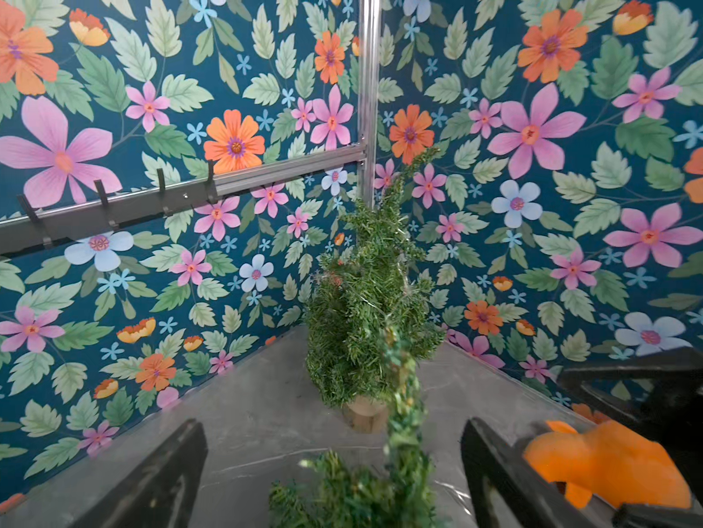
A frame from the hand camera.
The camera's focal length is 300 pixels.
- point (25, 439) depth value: 45.1 cm
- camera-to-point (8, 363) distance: 41.1 cm
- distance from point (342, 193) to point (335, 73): 26.2 cm
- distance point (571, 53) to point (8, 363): 95.4 cm
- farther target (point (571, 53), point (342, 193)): Point (342, 193)
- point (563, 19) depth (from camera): 46.0 cm
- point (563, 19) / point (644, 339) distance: 51.4 cm
